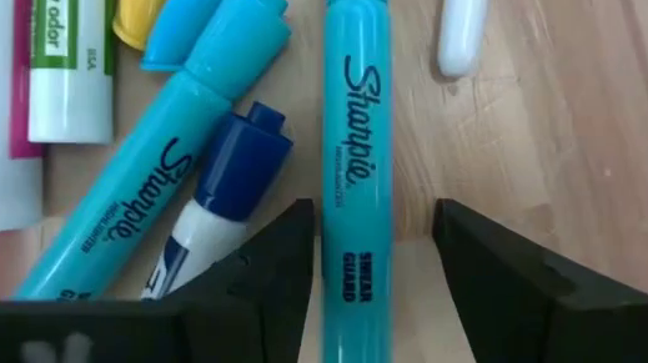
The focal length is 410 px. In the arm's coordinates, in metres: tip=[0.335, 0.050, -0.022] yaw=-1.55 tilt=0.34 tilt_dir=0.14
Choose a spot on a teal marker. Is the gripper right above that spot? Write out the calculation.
Teal marker: at (355, 130)
Where the gripper would land: (377, 212)
Gap right in the picture ~ -0.007 m
Gap up in the picture ~ 0.021 m
Picture right, in the arm's axes = (cos(yaw), sin(yaw)) = (cos(-1.55), sin(-1.55)) = (0.021, -1.000)
Picture up, in the arm's axes = (-sin(yaw), cos(yaw)) = (1.000, 0.021)
Move = gap right * picture right + gap up * picture up = -0.007 * (0.021, -1.000) + 0.021 * (1.000, 0.021) = (0.021, 0.007) m
Target = tip + move = (0.335, 0.050) + (0.021, 0.007) = (0.356, 0.057) m
Distance to move = sqrt(0.021**2 + 0.007**2) = 0.022 m
Lined up (within 0.02 m)? 0.022 >= 0.02, so no
